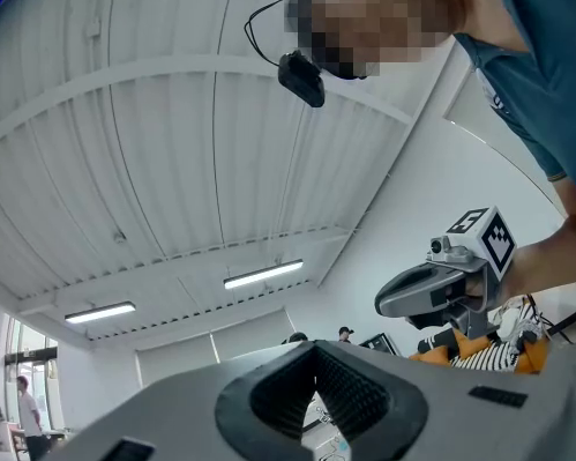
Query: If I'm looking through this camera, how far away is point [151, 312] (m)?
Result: roughly 2.375 m
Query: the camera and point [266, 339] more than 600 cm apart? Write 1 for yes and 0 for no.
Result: 0
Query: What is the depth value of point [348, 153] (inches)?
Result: roughly 73.1 in
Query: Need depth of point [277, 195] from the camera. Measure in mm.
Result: roughly 1924 mm
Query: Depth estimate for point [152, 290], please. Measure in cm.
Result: roughly 207.6 cm
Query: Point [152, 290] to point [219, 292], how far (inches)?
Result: roughly 42.2 in
